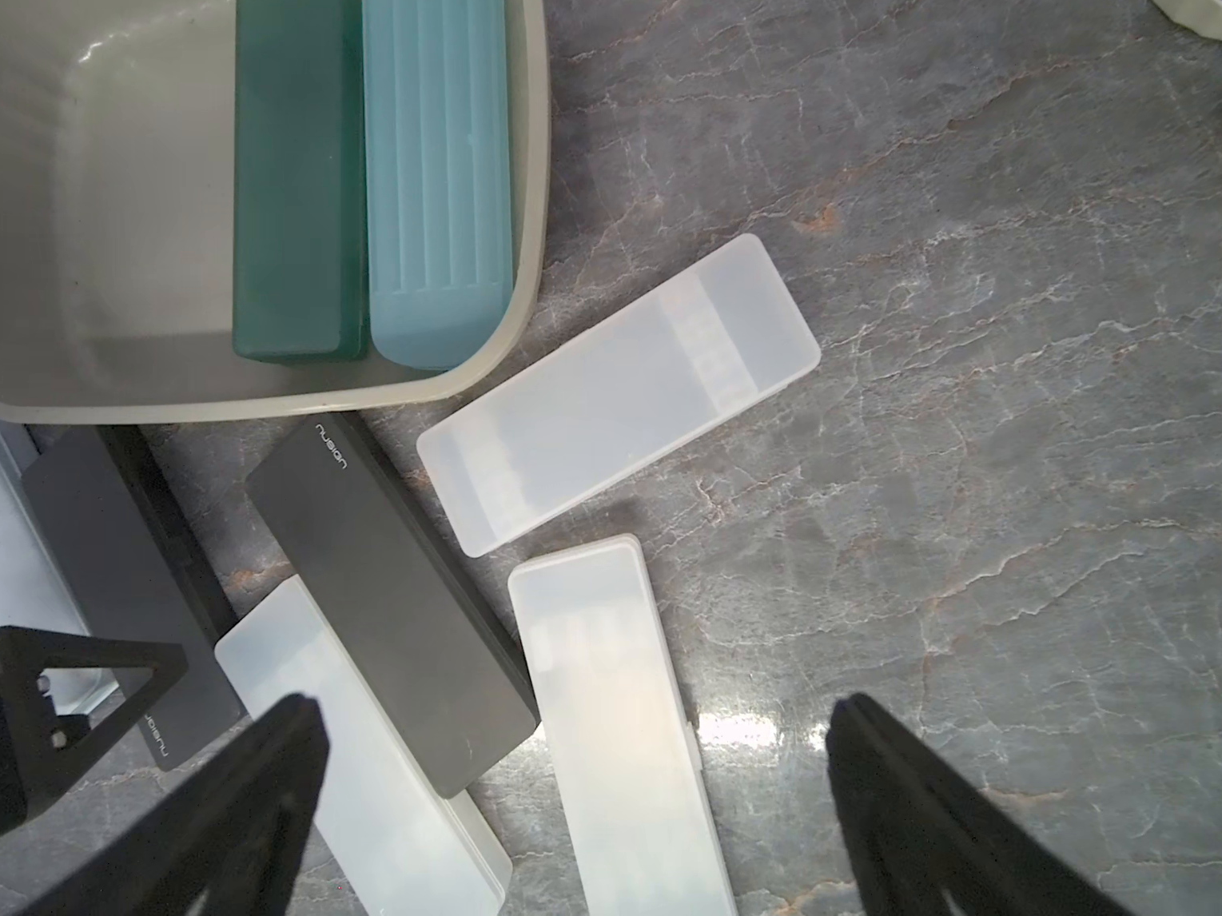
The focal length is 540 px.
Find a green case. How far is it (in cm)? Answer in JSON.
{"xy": [302, 214], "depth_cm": 28.6}
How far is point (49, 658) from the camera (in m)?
0.211
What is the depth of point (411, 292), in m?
0.277
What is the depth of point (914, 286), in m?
0.257
